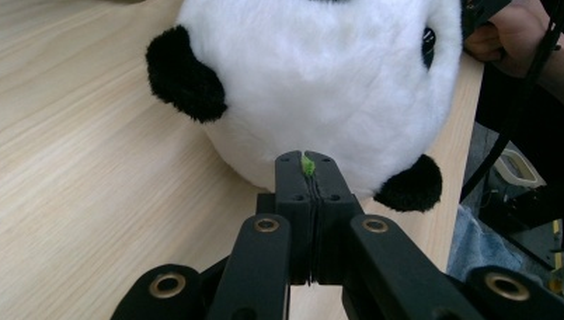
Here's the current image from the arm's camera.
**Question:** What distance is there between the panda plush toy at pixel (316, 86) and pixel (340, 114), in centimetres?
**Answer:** 1.4cm

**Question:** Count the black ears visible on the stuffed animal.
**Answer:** There are two black ears visible.

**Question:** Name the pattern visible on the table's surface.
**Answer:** Light wood grain

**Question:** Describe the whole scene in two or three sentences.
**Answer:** A black and white stuffed panda lies on a light wooden table, with its head nearest the camera. A black gripper with closed jaws reaches in from the bottom, with a bit of green showing at its tip. On the right, past the table's edge, are part of a person's hand or arm, a dark cable and some clutter below.

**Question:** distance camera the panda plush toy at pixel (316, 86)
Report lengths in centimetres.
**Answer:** 10.8cm

